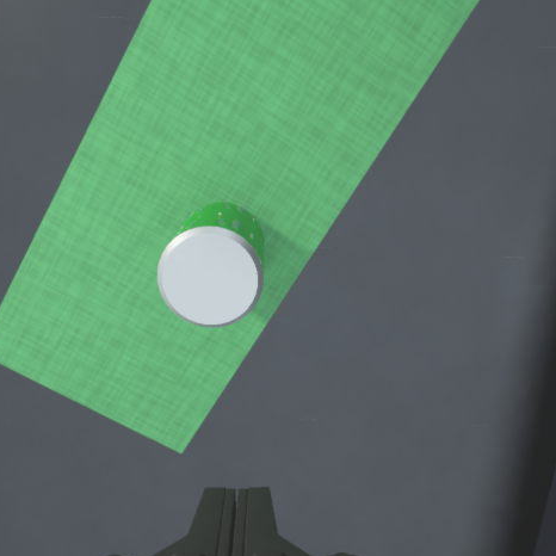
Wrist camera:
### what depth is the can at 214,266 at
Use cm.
Approximately 36.9 cm.

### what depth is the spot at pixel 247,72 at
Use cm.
Approximately 43.5 cm.

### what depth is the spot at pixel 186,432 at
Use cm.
Approximately 53.3 cm.

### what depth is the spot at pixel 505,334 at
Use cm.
Approximately 50.9 cm.

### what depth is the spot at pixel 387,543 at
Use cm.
Approximately 58.0 cm.

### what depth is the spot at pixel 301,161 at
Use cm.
Approximately 45.7 cm.

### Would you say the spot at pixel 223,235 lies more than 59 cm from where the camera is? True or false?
False.

